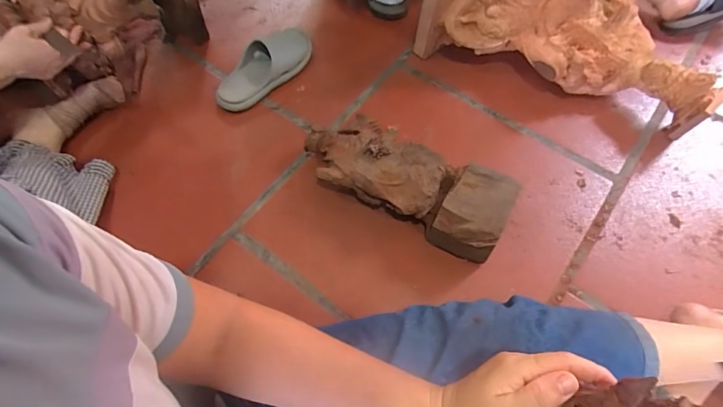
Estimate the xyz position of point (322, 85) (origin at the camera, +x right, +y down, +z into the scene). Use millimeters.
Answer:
(-85, -252, 896)

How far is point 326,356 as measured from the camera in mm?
357

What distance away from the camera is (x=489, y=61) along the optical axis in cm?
89.8

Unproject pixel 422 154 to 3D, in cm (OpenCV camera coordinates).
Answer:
(10.3, -8.3, 71.0)

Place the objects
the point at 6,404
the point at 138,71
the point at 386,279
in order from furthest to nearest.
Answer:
the point at 138,71 → the point at 386,279 → the point at 6,404

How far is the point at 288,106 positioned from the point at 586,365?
0.739m

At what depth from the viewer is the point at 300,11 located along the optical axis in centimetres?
100.0

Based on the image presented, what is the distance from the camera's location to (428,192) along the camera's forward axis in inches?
26.95

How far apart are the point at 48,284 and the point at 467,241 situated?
54.3cm

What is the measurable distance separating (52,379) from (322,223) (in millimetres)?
562

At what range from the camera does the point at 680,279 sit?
2.282 ft

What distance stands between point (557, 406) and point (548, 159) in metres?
0.606

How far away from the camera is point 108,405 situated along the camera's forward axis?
0.230 m

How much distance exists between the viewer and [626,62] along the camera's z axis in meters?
0.810

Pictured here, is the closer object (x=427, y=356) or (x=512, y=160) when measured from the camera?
(x=427, y=356)

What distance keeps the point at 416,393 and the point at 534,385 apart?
89 millimetres

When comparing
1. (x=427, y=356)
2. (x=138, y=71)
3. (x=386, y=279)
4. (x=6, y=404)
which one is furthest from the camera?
(x=138, y=71)

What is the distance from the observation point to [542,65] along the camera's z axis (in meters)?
0.827

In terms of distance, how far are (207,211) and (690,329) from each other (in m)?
0.757

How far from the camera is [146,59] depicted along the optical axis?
3.019 ft

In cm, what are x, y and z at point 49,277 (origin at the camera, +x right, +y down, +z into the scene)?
(-15.6, 3.7, 20.9)

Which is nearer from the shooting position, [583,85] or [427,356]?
[427,356]

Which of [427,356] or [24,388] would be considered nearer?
[24,388]
